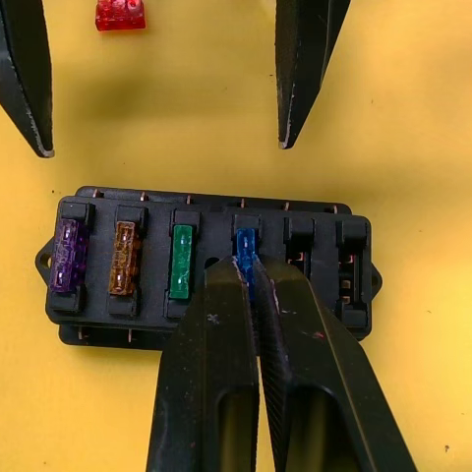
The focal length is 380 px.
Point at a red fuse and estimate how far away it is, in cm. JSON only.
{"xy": [120, 15], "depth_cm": 14.4}
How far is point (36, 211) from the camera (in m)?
0.137
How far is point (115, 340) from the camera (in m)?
0.121
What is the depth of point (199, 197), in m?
0.127
